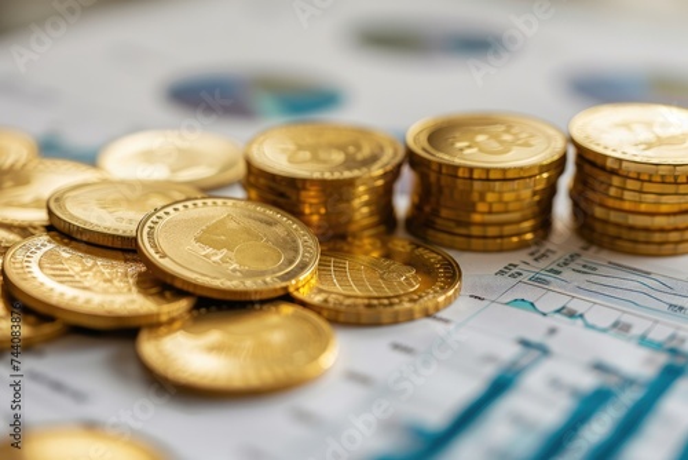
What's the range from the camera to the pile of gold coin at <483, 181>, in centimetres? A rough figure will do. Measured from the camera, the pile of gold coin at <483, 181> is 23 centimetres away.
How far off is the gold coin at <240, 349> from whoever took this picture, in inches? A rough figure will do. From the lens, the gold coin at <240, 349> is about 8 inches away.
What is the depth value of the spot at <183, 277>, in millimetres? Seen from the camera, the spot at <183, 277> lies at a depth of 205 millimetres.
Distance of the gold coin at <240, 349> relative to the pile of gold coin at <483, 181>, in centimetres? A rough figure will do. Measured in 3D, the distance from the pile of gold coin at <483, 181> to the gold coin at <240, 349> is 5 centimetres.
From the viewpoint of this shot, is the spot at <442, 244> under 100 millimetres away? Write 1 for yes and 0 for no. 0
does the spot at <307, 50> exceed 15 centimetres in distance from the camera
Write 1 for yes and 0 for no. 1
